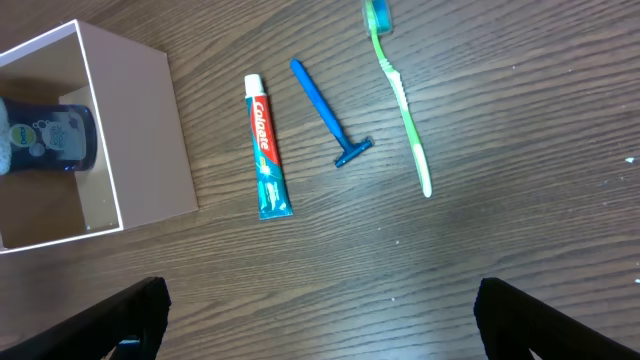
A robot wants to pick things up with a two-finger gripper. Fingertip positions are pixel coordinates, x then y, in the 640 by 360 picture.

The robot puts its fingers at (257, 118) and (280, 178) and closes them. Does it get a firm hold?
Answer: No

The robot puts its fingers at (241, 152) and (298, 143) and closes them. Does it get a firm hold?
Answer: Yes

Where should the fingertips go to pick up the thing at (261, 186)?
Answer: [[250, 151], [287, 143]]

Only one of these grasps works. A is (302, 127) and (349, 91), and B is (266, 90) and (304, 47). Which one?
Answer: A

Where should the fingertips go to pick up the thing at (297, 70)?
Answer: [[313, 121], [338, 97]]

